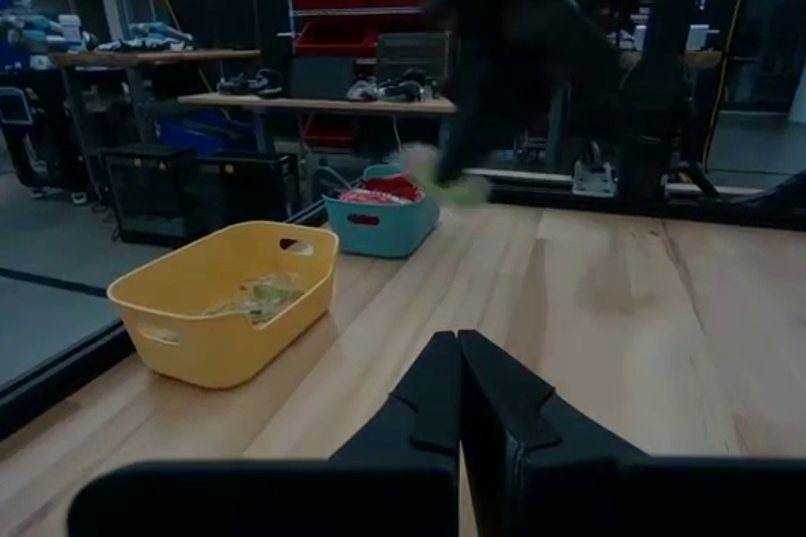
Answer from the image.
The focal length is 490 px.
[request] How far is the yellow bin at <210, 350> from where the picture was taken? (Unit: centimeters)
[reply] 28.9 centimeters
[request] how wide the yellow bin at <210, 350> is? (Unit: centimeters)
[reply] 15.3 centimeters
